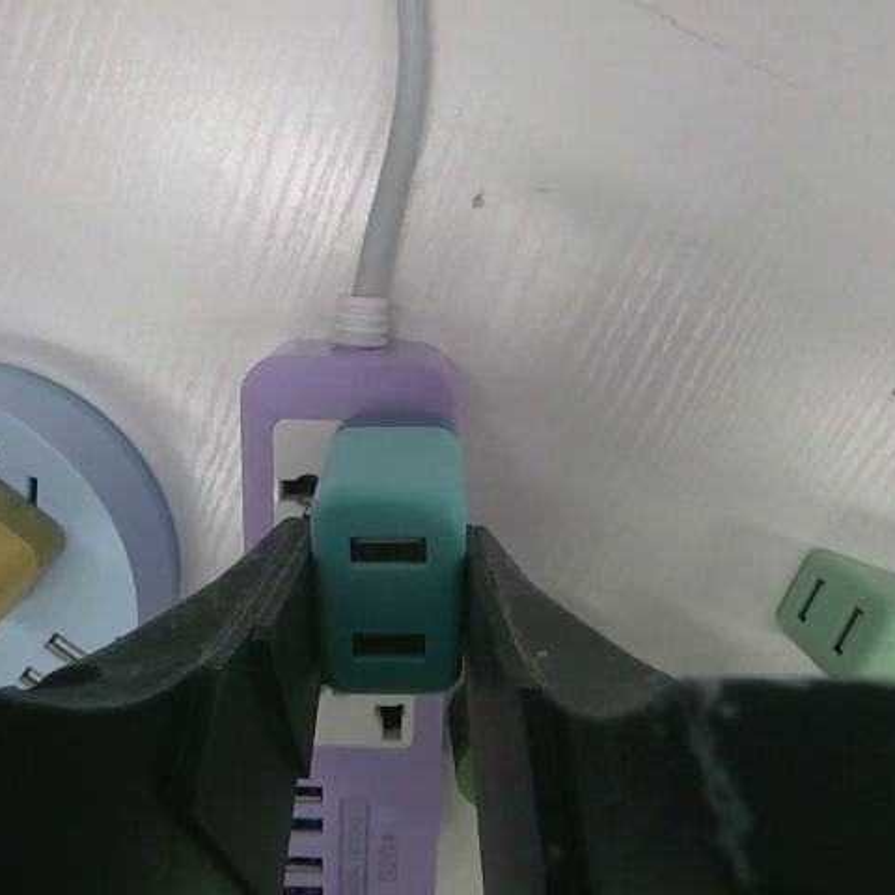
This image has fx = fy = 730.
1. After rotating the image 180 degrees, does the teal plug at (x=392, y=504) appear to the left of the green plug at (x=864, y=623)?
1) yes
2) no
2) no
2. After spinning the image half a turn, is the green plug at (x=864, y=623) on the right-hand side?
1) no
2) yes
1) no
